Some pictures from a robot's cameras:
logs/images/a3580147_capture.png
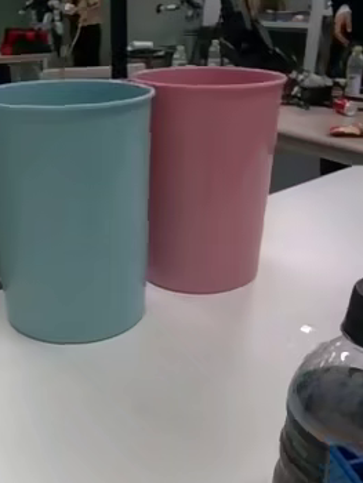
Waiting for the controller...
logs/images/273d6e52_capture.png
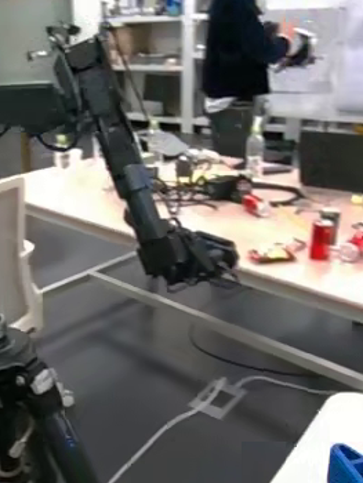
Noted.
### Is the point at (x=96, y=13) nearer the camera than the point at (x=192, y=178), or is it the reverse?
Weighing the point at (x=96, y=13) against the point at (x=192, y=178) for camera distance, the nearer is the point at (x=192, y=178).

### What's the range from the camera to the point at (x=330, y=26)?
The distance between the camera and the point at (x=330, y=26) comes out to 5.592m.

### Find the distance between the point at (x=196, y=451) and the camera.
In this image, the depth of the point at (x=196, y=451) is roughly 1.830m.

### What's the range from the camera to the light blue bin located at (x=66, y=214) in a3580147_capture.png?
The light blue bin located at (x=66, y=214) in a3580147_capture.png has a depth from the camera of 0.462m.

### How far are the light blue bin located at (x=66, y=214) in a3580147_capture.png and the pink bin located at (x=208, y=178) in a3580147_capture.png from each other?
Between the light blue bin located at (x=66, y=214) in a3580147_capture.png and the pink bin located at (x=208, y=178) in a3580147_capture.png, the distance is 0.165m.

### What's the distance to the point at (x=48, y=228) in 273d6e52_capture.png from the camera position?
The image puts the point at (x=48, y=228) in 273d6e52_capture.png at a depth of 4.099m.

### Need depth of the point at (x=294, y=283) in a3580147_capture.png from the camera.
The camera depth at the point at (x=294, y=283) in a3580147_capture.png is 0.651m.

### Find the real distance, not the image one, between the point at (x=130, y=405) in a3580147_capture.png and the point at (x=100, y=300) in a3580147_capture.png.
The point at (x=100, y=300) in a3580147_capture.png lies at a distance from the point at (x=130, y=405) in a3580147_capture.png of about 0.112m.

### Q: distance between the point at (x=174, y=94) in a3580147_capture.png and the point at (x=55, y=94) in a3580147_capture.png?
The actual distance between the point at (x=174, y=94) in a3580147_capture.png and the point at (x=55, y=94) in a3580147_capture.png is close to 0.126m.

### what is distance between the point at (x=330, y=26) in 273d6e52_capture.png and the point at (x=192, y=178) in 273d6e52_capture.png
Taking depth into account, the point at (x=330, y=26) in 273d6e52_capture.png and the point at (x=192, y=178) in 273d6e52_capture.png are 4.006m apart.

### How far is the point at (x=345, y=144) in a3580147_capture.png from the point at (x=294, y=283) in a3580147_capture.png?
The point at (x=294, y=283) in a3580147_capture.png lies at a distance from the point at (x=345, y=144) in a3580147_capture.png of about 1.208m.

